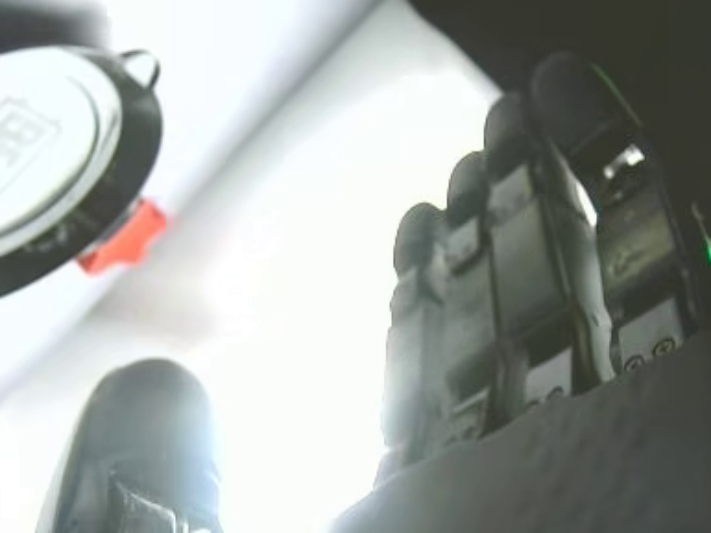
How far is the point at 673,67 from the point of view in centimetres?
51.1

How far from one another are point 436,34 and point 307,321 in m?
0.26

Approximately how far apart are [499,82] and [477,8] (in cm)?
6.4

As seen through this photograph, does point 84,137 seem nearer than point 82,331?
Yes

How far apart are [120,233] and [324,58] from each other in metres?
0.21

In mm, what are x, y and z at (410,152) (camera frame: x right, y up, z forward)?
(45, 91, 502)

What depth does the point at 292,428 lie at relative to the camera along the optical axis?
484 millimetres

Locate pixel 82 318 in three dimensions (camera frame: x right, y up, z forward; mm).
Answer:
(-207, -42, 499)

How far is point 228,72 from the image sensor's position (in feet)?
1.38

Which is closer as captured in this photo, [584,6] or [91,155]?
[91,155]

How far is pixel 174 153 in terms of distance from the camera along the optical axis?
437 millimetres

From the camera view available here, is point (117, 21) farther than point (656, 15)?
No

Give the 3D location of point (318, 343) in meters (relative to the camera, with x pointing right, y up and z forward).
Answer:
(-0.029, -0.062, 0.492)

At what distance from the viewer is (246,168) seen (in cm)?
50.2

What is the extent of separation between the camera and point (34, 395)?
0.50 m

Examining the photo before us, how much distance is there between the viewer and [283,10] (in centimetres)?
42.0

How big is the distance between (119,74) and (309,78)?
21.2 centimetres

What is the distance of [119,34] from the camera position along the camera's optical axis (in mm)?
329

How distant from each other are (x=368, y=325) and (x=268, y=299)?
0.265 ft

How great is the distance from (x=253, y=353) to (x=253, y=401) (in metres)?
0.04

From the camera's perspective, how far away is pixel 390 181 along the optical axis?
50.0 cm
